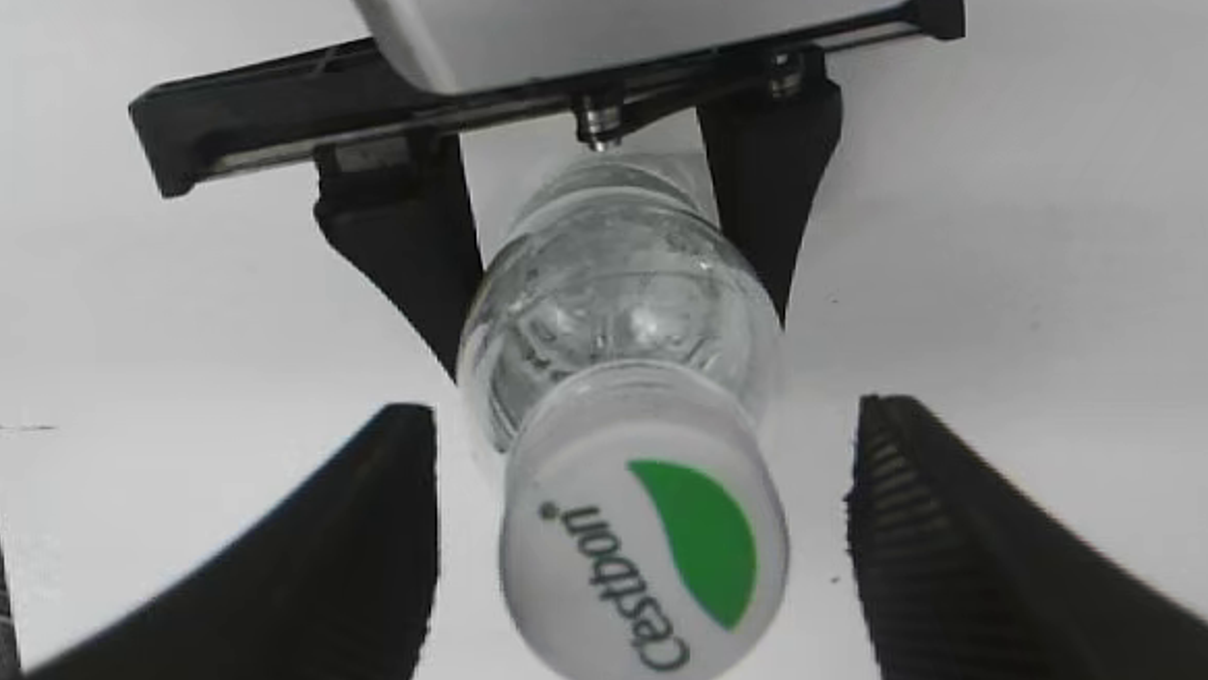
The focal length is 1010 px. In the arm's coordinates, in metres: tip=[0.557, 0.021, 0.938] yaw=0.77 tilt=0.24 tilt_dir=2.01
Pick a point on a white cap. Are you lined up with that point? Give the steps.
White cap: at (643, 562)
Spot straight below the gripper: (652, 477)
Error right in the picture ≈ -0.003 m
Error up in the picture ≈ -0.001 m
Picture right, in the arm's axes = (cos(yaw), sin(yaw)) = (cos(0.77), sin(0.77)) = (0.718, 0.696)
Picture up, in the arm's axes = (-sin(yaw), cos(yaw)) = (-0.696, 0.718)
Move = error right * picture right + error up * picture up = -0.003 * (0.718, 0.696) + (-0.001) * (-0.696, 0.718) = (-0.001, -0.003) m
Target = tip + move = (0.557, 0.021) + (-0.001, -0.003) = (0.556, 0.018) m
Distance to move = sqrt((-0.001)^2 + (-0.003)^2) = 0.003 m
Lined up (within 0.02 m)? 0.003 < 0.02, so yes
